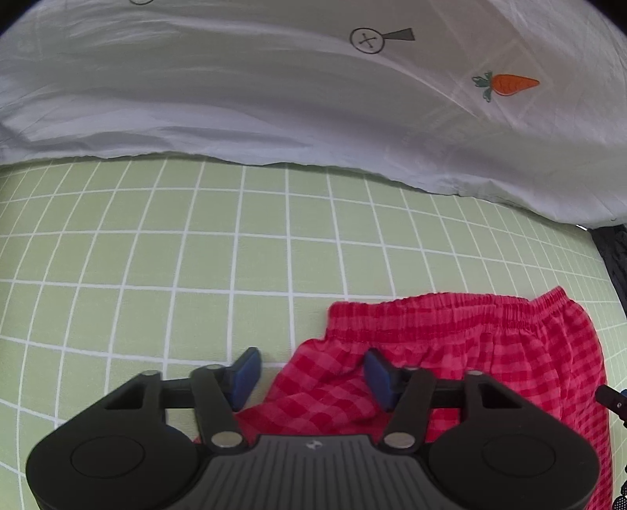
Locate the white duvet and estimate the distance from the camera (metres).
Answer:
(235, 86), 0.209 metres

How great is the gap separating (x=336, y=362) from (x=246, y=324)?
2.38 inches

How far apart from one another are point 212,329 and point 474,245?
255mm

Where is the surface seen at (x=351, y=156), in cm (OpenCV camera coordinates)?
(3.7, -12.6, 26.8)

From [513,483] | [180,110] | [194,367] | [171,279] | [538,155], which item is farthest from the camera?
[538,155]

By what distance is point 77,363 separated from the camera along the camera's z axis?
0.439 feet

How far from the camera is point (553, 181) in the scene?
28.4cm

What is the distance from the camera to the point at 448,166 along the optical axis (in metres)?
0.289

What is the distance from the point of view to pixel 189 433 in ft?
0.437

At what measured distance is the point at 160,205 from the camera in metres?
0.205

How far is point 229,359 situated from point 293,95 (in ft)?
0.735

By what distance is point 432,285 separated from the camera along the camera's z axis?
0.225 m

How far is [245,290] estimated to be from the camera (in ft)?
0.612

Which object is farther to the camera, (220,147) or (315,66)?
(220,147)

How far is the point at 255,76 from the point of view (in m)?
0.201

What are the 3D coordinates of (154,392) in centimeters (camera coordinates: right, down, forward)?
(-4.9, 3.3, 7.6)

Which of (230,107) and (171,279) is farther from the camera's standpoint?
(230,107)

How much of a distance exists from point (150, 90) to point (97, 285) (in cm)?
18.6
